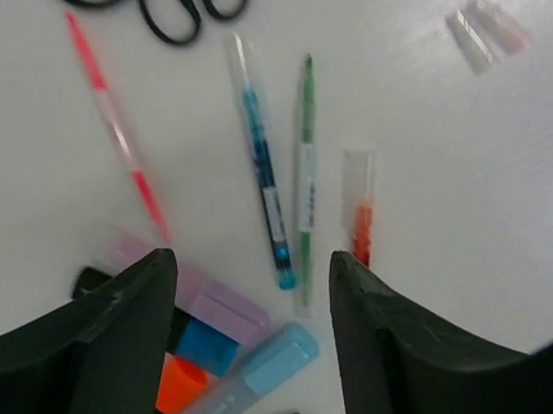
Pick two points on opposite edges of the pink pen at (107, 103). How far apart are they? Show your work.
True size ≈ 13.9 cm
Endpoints: (66, 12), (170, 242)
Apparent size = √((170 − 66)² + (242 − 12)²) = 252 px
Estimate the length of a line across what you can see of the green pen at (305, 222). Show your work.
True size ≈ 14.6 cm
Endpoints: (305, 316), (307, 55)
Apparent size = √((307 − 305)² + (316 − 55)²) = 261 px
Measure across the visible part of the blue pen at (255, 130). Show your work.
True size ≈ 14.1 cm
Endpoints: (237, 34), (285, 288)
Apparent size = √((285 − 237)² + (288 − 34)²) = 258 px
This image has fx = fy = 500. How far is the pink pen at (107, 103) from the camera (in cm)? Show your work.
Depth = focal length × true size / apparent size = 500 × 13.9 / 252 = 27.6 cm
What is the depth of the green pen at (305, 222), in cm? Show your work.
Depth = focal length × true size / apparent size = 500 × 14.6 / 261 = 28.0 cm
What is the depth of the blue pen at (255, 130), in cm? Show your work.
Depth = focal length × true size / apparent size = 500 × 14.1 / 258 = 27.3 cm
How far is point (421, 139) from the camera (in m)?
0.26
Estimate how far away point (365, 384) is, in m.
0.09
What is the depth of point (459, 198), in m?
0.26
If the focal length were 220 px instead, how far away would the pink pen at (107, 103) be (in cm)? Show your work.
Depth = focal length × true size / apparent size = 220 × 13.9 / 252 = 12.1 cm
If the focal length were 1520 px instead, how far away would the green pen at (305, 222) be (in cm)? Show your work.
Depth = focal length × true size / apparent size = 1520 × 14.6 / 261 = 85.0 cm
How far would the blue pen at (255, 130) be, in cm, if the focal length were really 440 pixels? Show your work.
Depth = focal length × true size / apparent size = 440 × 14.1 / 258 = 24.0 cm
